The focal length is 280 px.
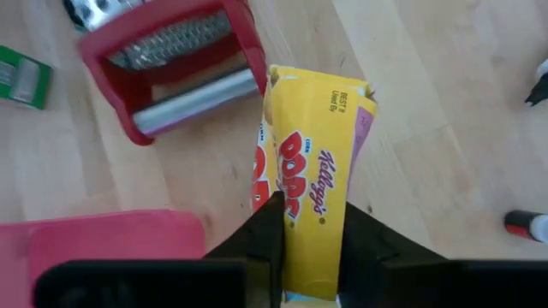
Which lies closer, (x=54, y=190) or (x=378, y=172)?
(x=378, y=172)

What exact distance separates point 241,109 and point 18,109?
229 millimetres

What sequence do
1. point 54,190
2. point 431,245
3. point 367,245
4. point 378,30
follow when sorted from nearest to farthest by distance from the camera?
1. point 367,245
2. point 431,245
3. point 378,30
4. point 54,190

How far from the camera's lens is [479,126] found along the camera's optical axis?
0.214 metres

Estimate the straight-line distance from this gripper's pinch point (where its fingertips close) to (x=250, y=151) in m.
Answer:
0.132

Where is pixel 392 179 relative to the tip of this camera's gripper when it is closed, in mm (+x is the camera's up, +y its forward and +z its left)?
(-1, 109, -82)

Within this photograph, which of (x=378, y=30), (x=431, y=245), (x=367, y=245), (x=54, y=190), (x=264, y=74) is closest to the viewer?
(x=367, y=245)

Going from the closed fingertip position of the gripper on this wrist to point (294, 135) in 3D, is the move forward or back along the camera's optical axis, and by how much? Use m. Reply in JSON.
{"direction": "back", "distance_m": 0.025}

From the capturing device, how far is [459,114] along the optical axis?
0.713ft

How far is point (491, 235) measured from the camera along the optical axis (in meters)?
0.204

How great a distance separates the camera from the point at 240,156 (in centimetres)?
23.7

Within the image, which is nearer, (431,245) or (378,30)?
(431,245)

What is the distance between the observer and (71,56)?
0.271 meters

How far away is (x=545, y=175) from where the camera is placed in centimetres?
20.4

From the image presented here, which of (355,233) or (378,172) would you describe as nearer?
(355,233)

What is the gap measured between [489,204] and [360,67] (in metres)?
0.146

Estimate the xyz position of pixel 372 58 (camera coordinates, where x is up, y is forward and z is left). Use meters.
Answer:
(0.082, 0.232, -0.082)

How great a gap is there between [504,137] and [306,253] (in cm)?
21.9

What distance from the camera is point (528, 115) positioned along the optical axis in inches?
8.29

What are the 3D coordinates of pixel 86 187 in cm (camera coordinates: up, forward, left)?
(-3.0, 25.2, 17.4)

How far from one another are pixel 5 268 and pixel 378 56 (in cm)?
37.9

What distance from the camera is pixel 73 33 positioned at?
0.274 meters

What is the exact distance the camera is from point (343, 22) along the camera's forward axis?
239 millimetres

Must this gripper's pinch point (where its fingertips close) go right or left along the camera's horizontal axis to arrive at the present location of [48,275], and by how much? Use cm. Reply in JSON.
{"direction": "left", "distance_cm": 3.9}

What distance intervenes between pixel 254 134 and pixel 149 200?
0.110 meters

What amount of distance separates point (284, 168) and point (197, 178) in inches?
6.71

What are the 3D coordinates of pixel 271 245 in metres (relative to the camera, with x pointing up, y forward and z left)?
(-0.021, 0.063, 0.001)
